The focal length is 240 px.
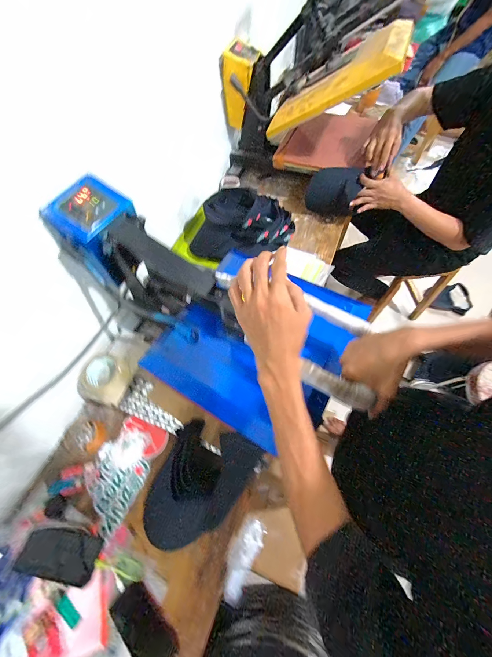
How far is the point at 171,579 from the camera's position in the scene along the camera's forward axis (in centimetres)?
52.7

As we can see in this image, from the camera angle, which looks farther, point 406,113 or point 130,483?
point 406,113

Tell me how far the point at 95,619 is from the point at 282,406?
0.647 metres

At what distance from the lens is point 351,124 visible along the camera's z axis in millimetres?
996

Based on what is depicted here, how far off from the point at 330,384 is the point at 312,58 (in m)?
1.032

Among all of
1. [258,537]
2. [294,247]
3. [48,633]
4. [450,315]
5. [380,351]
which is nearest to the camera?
[380,351]

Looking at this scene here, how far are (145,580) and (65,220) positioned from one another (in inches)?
29.89

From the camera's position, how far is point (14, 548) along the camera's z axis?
553 millimetres

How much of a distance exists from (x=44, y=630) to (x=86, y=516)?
0.601ft

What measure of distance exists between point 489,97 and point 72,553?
180.6cm

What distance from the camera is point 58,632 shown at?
0.486 meters

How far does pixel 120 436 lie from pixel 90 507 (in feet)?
0.524

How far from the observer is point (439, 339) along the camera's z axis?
32.7cm

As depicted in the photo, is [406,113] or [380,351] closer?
[380,351]

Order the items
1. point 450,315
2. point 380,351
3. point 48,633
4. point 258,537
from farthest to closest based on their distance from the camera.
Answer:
1. point 450,315
2. point 258,537
3. point 48,633
4. point 380,351

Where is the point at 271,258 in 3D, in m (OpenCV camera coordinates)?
(0.031, -0.085, 0.297)

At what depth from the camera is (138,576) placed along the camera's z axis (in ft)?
1.706

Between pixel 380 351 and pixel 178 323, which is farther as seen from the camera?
pixel 178 323

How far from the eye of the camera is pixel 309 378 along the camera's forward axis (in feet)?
1.239

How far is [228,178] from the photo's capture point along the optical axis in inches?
42.43

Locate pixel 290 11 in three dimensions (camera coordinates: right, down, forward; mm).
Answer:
(171, -1204, 930)

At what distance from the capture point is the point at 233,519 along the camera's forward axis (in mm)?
565

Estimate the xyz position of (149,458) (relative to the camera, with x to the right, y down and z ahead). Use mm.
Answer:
(-252, 337, 634)
